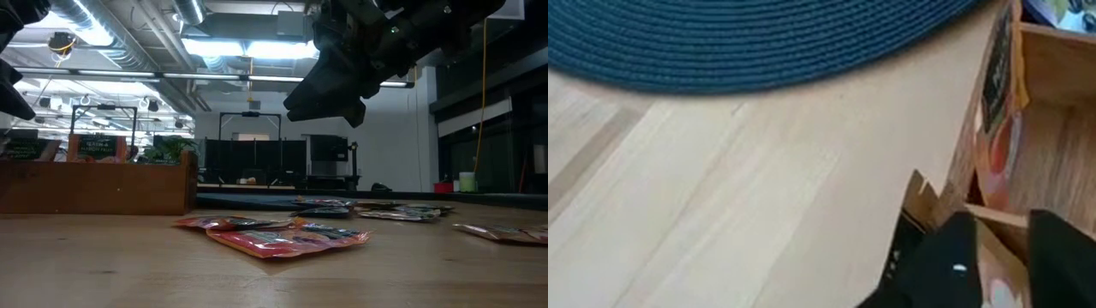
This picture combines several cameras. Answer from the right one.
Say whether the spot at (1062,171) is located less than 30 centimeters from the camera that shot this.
yes
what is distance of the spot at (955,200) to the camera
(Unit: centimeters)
15.8 centimeters
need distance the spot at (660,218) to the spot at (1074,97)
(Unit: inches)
6.9 inches
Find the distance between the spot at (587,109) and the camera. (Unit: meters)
0.285 meters
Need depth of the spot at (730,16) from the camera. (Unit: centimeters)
29.8 centimeters
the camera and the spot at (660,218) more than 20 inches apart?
no
